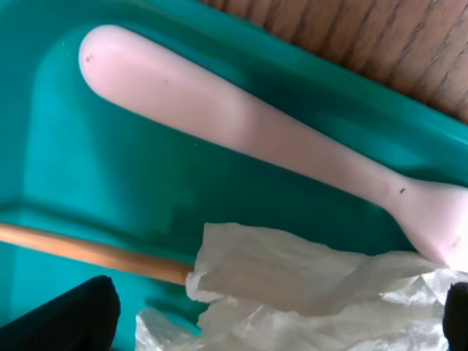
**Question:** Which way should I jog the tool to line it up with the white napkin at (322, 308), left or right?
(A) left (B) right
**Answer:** B

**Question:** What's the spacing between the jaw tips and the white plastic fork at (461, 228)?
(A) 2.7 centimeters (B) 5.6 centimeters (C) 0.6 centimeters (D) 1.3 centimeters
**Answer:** B

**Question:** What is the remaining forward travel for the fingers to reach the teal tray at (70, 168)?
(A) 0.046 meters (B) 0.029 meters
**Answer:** A

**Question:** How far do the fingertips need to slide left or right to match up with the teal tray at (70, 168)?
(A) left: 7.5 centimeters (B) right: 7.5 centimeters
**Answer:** A

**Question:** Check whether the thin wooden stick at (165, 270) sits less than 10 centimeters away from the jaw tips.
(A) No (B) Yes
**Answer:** B

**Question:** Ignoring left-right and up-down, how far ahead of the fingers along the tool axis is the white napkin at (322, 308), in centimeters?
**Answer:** 0.8 centimeters

